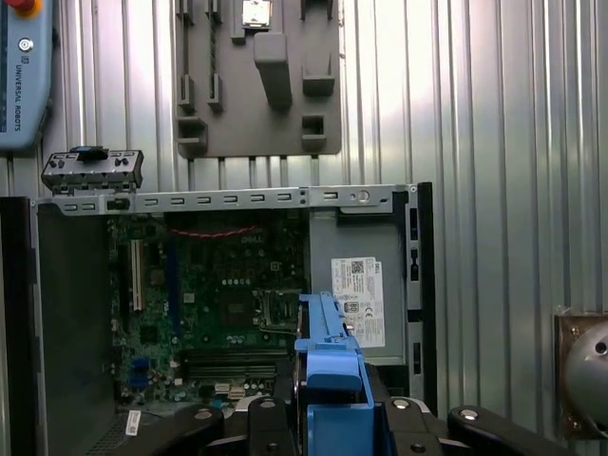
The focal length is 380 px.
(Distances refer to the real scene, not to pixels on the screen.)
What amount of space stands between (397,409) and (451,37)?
50.4 centimetres

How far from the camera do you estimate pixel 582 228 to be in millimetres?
479

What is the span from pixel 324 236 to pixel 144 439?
0.788 ft

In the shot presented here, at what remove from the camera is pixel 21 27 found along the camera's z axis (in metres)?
0.449

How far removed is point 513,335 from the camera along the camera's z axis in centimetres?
48.1

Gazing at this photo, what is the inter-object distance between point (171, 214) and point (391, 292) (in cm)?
20.5

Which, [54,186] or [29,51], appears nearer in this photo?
[54,186]

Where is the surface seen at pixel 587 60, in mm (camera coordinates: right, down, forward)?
(364, -222, 477)

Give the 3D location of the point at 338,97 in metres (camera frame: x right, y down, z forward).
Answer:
(0.044, -0.172, 0.476)

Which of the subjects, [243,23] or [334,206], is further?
[243,23]

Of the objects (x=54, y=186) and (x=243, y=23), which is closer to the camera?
(x=54, y=186)

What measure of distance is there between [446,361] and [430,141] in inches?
11.21

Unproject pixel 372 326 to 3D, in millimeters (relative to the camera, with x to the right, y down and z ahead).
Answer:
(59, 80, 321)

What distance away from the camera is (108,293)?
1.521ft

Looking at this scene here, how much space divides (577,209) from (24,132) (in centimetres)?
69.7

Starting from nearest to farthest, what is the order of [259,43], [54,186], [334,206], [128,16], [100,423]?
[334,206] → [259,43] → [54,186] → [100,423] → [128,16]

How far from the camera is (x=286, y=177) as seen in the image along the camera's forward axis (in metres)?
0.481

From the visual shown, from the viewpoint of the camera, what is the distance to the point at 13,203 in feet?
1.018

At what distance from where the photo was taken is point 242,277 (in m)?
0.462

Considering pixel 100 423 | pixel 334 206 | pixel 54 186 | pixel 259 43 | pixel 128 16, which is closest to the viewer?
pixel 334 206

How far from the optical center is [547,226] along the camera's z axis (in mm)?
479

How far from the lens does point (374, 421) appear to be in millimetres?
118

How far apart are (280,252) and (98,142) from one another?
27.8cm
